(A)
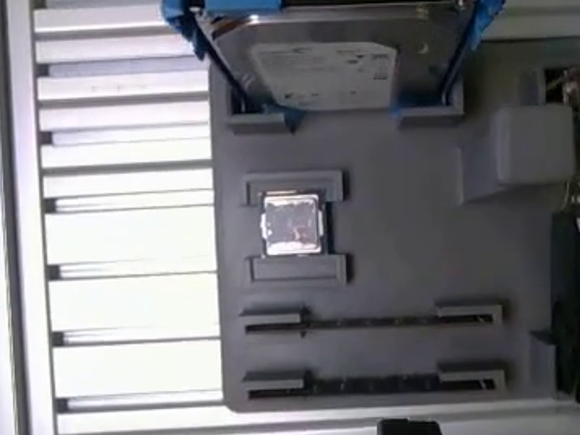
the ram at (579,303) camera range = 283 mm
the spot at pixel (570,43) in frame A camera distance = 362 mm
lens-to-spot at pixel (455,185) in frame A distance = 359 mm
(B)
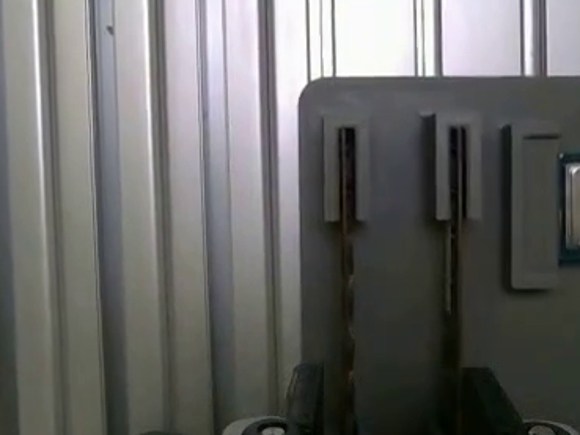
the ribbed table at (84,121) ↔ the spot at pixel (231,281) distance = 79 mm
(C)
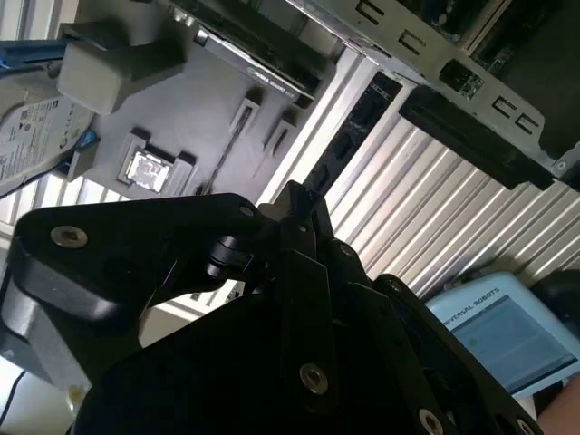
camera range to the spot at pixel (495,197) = 373 mm
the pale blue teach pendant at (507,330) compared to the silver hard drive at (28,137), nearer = the silver hard drive
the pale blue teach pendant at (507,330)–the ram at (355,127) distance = 413 mm
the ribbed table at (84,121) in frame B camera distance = 231 mm
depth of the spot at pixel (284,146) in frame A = 370 mm
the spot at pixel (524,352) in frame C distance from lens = 443 mm
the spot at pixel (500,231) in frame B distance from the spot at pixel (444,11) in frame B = 82 mm
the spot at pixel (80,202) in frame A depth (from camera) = 391 mm
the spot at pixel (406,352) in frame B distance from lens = 221 mm
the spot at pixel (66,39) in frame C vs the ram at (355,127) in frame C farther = the spot at pixel (66,39) in frame C
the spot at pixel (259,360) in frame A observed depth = 367 mm
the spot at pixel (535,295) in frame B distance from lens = 217 mm
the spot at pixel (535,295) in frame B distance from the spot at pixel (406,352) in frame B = 51 mm
